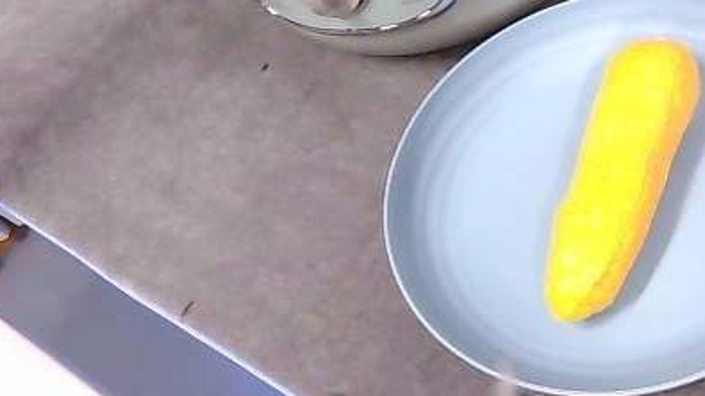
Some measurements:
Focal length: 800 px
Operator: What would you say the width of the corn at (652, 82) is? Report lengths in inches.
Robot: 1.4 inches.
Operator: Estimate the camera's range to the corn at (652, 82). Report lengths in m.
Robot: 0.334 metres.
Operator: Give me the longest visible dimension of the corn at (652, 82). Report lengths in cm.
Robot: 12.7 centimetres.
